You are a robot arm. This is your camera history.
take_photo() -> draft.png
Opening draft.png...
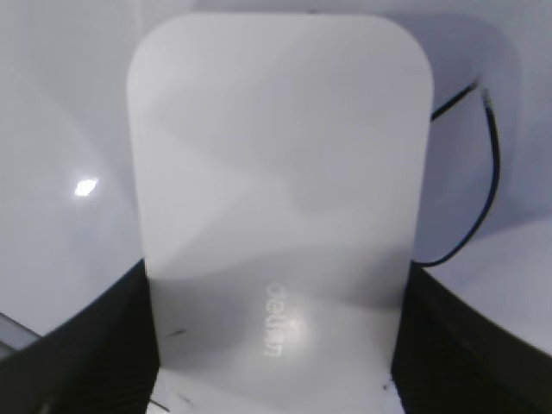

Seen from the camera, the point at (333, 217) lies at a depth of 3.6 inches.
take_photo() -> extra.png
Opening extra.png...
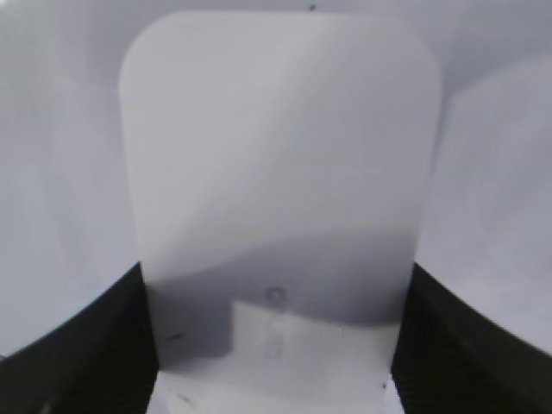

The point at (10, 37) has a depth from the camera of 7.3 inches.
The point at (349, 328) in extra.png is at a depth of 4.0 inches.
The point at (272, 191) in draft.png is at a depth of 3.5 inches.
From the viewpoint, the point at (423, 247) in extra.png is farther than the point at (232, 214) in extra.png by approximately 5.0 inches.
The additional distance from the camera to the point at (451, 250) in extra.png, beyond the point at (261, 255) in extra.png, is 4.9 inches.
